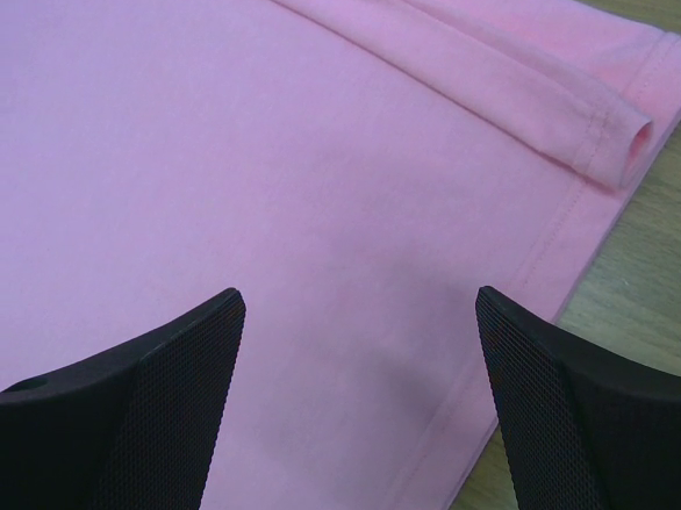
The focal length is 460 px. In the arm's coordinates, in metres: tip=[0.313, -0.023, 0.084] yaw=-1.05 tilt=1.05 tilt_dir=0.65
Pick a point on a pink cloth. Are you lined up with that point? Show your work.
Pink cloth: pixel (350, 139)
Spot straight below the gripper: (398, 303)
Offset right in the picture ≈ -0.022 m
Offset up in the picture ≈ 0.082 m
Picture right, in the arm's axes = (cos(yaw), sin(yaw)) = (cos(-1.05), sin(-1.05)) = (0.498, -0.867)
Picture up, in the arm's axes = (-sin(yaw), cos(yaw)) = (0.867, 0.498)
Move = offset right × picture right + offset up × picture up = -0.022 × (0.498, -0.867) + 0.082 × (0.867, 0.498) = (0.060, 0.060) m
Target = tip + move = (0.313, -0.023) + (0.060, 0.060) = (0.373, 0.037) m
Distance to move = √(0.060² + 0.060²) = 0.085 m
Lined up (within 0.02 m)? 0.085 ≥ 0.02, so no
